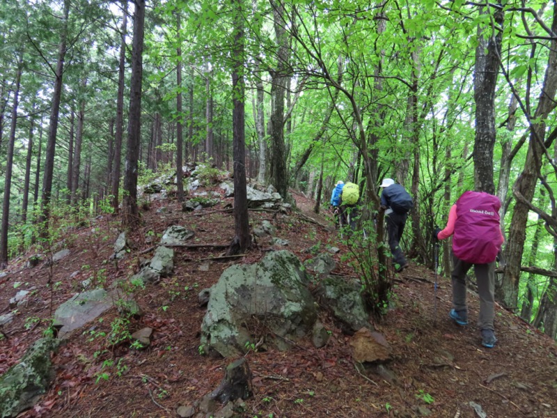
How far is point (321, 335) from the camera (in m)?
3.299
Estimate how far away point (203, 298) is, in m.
4.082
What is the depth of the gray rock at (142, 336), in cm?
341.8
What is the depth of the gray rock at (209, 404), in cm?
242.0
